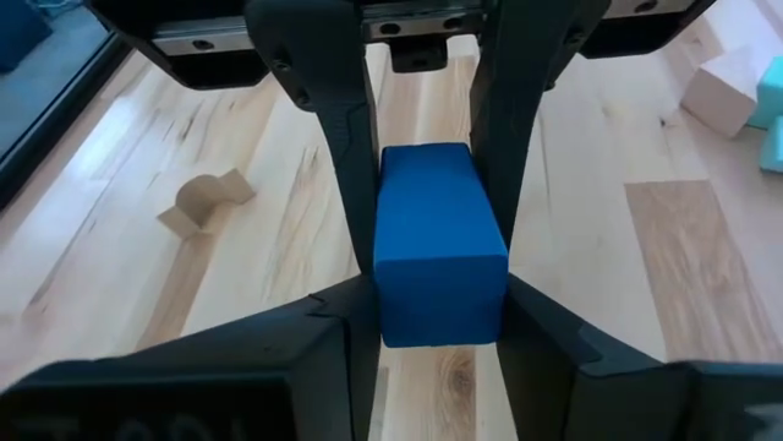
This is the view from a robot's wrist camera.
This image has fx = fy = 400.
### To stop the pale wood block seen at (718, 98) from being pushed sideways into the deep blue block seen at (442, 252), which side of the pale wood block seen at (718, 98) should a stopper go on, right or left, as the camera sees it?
Left.

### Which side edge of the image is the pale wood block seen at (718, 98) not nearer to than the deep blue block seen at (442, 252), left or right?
Left.

